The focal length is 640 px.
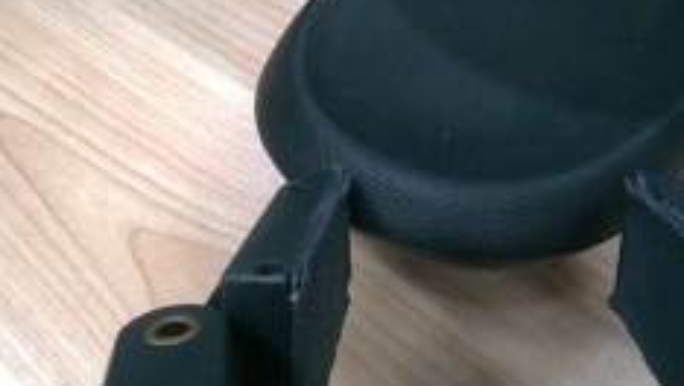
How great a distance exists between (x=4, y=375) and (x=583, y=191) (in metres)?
0.122

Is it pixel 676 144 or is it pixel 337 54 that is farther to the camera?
pixel 337 54

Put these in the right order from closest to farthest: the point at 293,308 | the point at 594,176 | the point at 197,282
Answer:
the point at 293,308 < the point at 594,176 < the point at 197,282

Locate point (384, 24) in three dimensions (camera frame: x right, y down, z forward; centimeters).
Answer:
(0.9, -3.6, 13.4)

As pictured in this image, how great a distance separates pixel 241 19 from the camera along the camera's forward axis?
199 mm

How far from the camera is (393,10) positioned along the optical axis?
0.450ft

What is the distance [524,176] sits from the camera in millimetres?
96

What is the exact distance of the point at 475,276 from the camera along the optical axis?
14.4 cm

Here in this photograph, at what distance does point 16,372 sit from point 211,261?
0.146 ft

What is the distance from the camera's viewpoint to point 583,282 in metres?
0.141

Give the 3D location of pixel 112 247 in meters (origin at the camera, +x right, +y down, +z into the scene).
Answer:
(-0.053, 0.013, 0.156)

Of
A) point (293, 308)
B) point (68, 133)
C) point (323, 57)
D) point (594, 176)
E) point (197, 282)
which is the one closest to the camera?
point (293, 308)

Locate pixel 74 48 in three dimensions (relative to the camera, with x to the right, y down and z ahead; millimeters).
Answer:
(-77, -42, 196)

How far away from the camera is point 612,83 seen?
4.41 inches

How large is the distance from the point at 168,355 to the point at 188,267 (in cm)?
8.8

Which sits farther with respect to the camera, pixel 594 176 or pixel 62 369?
pixel 62 369

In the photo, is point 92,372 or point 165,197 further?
point 165,197

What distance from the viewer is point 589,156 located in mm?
97

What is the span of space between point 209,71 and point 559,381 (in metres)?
0.126

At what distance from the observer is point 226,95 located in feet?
0.596

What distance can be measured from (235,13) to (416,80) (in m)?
0.100

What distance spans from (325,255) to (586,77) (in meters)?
0.064

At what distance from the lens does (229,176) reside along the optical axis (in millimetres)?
166
